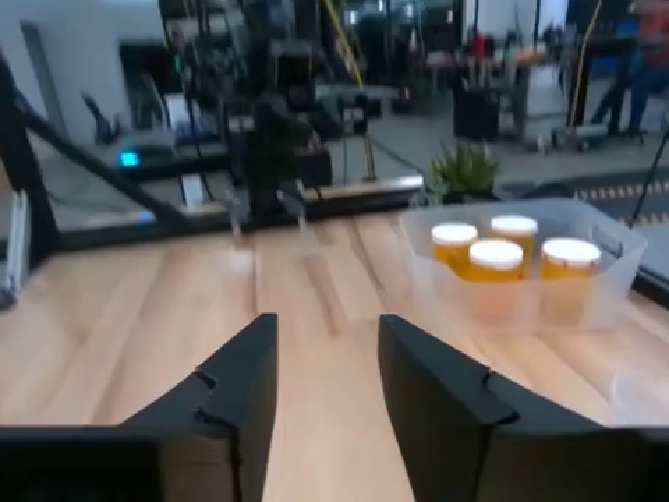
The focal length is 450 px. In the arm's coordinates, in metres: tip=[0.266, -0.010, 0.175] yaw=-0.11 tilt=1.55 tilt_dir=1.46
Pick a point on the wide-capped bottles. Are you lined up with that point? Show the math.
Wide-capped bottles: pixel (499, 258)
Going straight down, the gripper lands: below the picture
Offset right in the picture ≈ 0.162 m
Offset up in the picture ≈ 0.266 m
Picture right, in the arm's axes = (cos(yaw), sin(yaw)) = (cos(-0.11), sin(-0.11)) = (0.994, -0.110)
Picture up, in the arm's axes = (-sin(yaw), cos(yaw)) = (0.110, 0.994)
Move = offset right * picture right + offset up * picture up = 0.162 * (0.994, -0.110) + 0.266 * (0.110, 0.994) = (0.190, 0.247) m
Goal = tip + move = (0.266, -0.010) + (0.190, 0.247) = (0.456, 0.237) m
Distance to move = sqrt(0.190^2 + 0.247^2) = 0.312 m
Lined up (within 0.02 m)? 0.312 >= 0.02, so no
